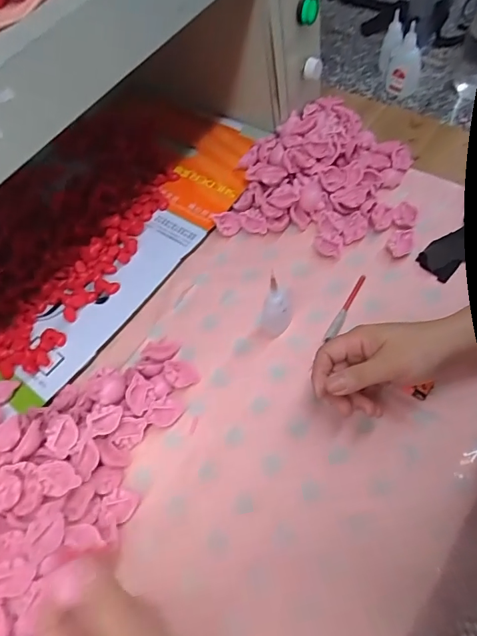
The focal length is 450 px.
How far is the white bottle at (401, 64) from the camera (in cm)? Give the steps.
Opposite edges: (414, 21), (398, 98)
Physical span ≈ 10.5 cm
Apparent span = √((414 - 398)² + (98 - 21)²) = 79 px
Distance = focal length × physical span / apparent span = 450 × 10.5 / 79 = 59.8 cm
